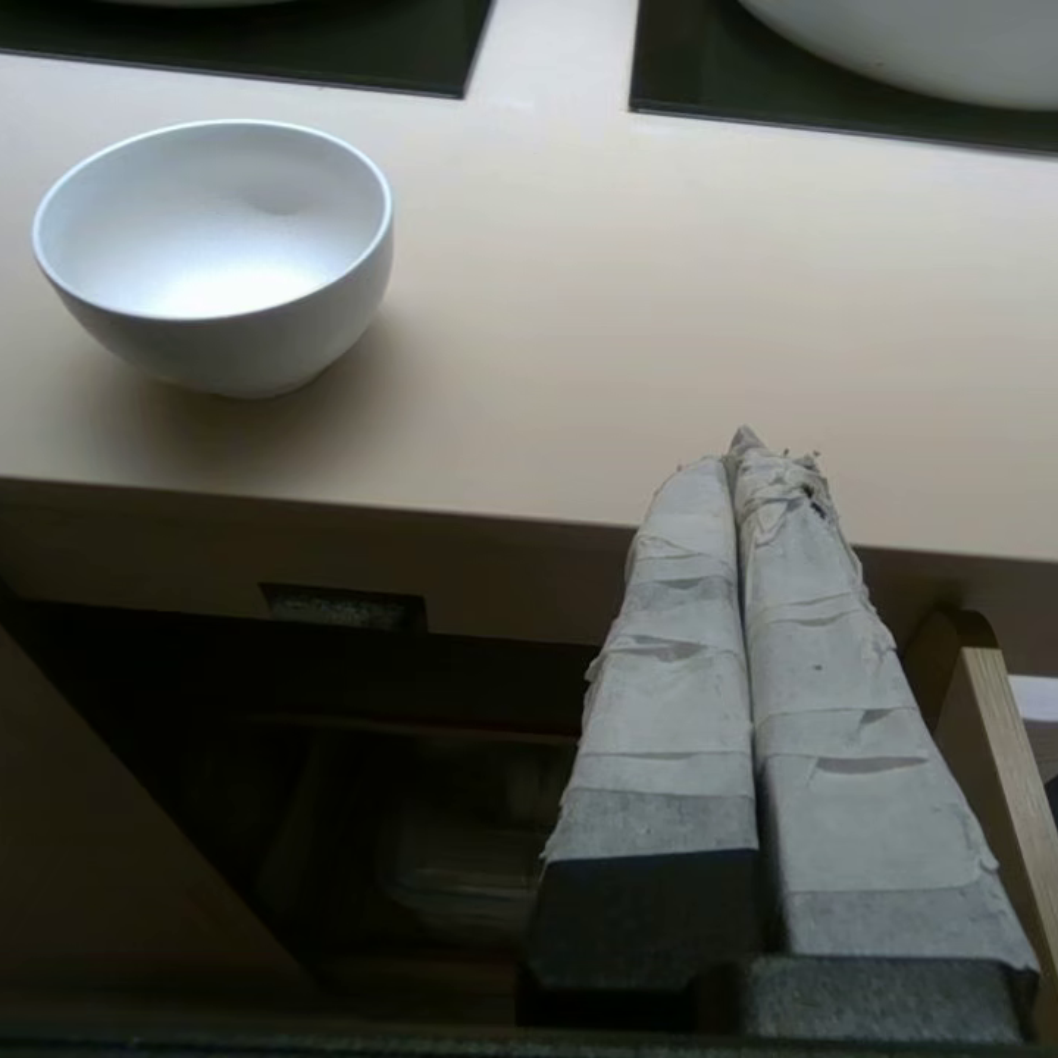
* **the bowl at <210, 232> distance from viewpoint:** 36 cm
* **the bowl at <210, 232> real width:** 11 cm
